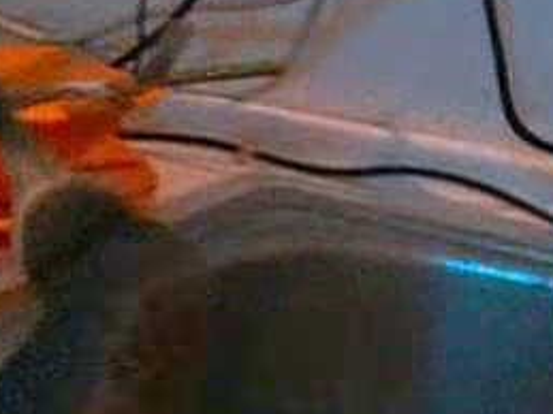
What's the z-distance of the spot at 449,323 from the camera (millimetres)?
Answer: 424
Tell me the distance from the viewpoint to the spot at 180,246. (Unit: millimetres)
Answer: 97
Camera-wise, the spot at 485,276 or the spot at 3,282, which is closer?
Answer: spot at 3,282
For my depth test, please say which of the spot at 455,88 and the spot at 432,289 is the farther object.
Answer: spot at 455,88
